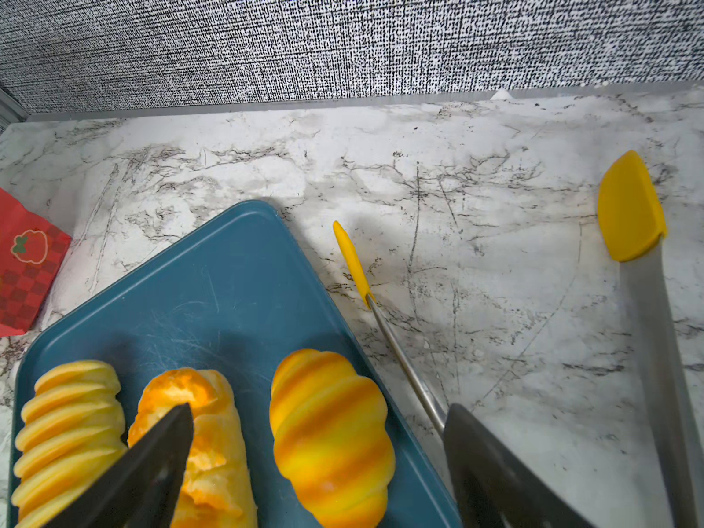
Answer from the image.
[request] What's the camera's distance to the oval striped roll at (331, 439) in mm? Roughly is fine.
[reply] 147 millimeters or so.
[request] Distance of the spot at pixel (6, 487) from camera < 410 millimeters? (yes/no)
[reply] yes
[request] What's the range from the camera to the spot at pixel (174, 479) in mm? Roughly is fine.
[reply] The camera is 82 millimeters from the spot at pixel (174, 479).
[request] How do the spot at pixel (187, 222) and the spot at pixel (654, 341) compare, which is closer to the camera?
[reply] That would be the spot at pixel (654, 341).
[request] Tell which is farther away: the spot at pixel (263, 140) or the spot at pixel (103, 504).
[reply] The spot at pixel (263, 140) is farther.
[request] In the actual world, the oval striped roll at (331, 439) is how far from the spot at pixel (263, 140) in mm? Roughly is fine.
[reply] That's roughly 290 millimeters.
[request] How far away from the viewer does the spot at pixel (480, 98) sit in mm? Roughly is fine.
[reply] Its depth is about 296 millimeters.
